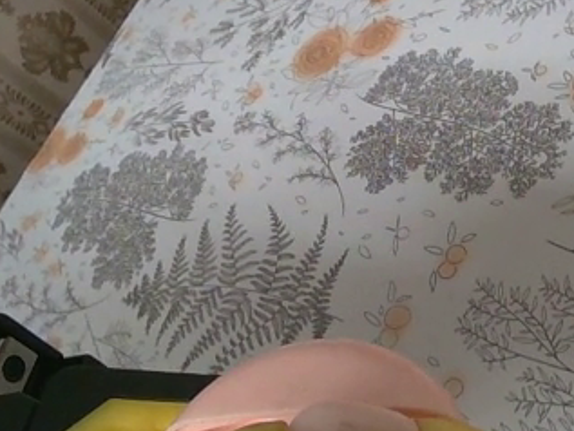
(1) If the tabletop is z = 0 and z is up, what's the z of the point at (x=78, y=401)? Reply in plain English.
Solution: The point at (x=78, y=401) is 6.5 in above the tabletop.
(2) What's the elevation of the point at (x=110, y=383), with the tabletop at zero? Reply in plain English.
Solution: Relative to the tabletop, the height of the point at (x=110, y=383) is 6.4 in.
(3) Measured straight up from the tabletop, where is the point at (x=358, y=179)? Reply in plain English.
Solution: The point at (x=358, y=179) is 0.0 in above the tabletop.
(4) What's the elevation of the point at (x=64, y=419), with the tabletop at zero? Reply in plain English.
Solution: The point at (x=64, y=419) is 6.6 in above the tabletop.
